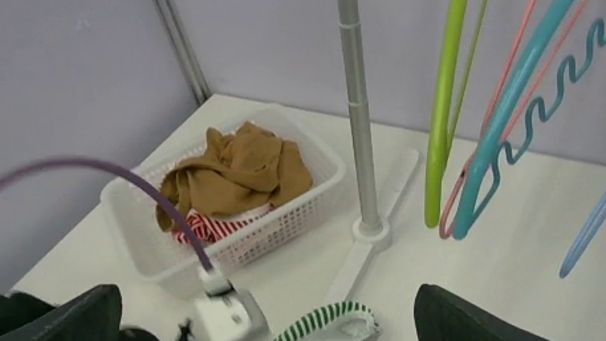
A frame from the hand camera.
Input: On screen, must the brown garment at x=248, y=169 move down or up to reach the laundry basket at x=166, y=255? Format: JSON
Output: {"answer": "down"}
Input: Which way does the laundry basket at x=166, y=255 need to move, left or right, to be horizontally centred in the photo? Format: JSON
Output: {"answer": "right"}
